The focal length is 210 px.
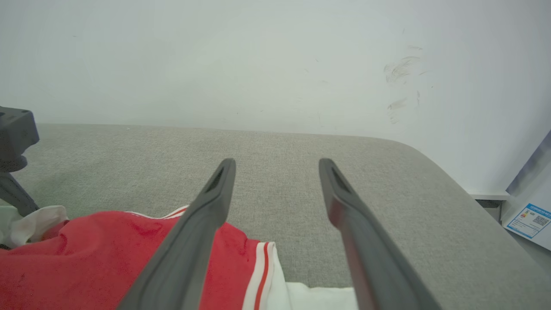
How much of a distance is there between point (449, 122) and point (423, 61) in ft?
0.676

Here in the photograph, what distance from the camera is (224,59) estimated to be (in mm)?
525

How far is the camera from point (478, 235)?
232mm

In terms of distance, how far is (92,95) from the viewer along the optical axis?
1.930 ft

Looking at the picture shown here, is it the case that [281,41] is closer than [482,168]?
Yes

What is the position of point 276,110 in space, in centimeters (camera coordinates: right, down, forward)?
(0.5, -11.9, 58.9)

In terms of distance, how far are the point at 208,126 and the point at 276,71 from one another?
10.10 inches

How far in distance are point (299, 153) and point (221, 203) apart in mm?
278

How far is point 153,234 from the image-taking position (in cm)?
17.7

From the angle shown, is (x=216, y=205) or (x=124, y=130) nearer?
(x=216, y=205)

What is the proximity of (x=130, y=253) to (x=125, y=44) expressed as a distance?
568 millimetres

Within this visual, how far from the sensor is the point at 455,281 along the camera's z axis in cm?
18.7

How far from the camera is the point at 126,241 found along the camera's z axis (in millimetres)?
160

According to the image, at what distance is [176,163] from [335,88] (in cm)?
43.3

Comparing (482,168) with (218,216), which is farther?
(482,168)

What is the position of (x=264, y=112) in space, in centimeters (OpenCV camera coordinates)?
(-2.8, -11.5, 59.3)

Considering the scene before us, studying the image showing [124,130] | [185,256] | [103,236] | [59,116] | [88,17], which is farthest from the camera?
[59,116]

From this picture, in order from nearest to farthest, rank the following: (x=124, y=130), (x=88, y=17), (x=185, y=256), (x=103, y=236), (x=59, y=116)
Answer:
(x=185, y=256)
(x=103, y=236)
(x=124, y=130)
(x=88, y=17)
(x=59, y=116)

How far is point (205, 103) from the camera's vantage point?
1.924ft

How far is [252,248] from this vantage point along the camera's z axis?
18.9 centimetres

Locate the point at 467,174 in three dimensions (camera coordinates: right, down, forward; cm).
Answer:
(64.7, 7.2, 67.9)

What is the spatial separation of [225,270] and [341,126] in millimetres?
527

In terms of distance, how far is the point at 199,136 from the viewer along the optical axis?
38.9 centimetres
